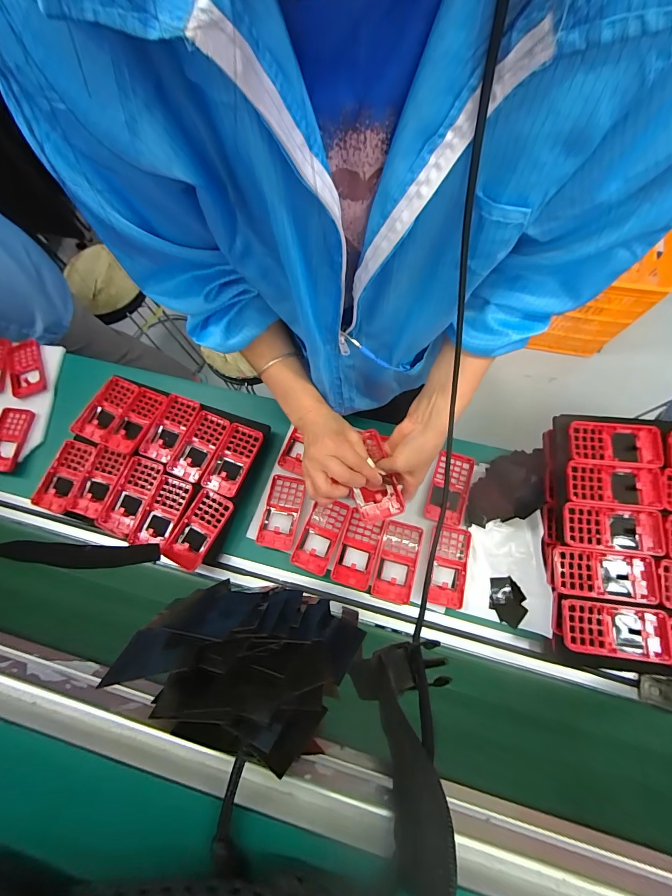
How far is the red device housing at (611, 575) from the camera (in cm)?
50.3
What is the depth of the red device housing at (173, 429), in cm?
65.3
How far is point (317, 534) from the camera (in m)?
0.60
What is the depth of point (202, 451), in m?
0.62
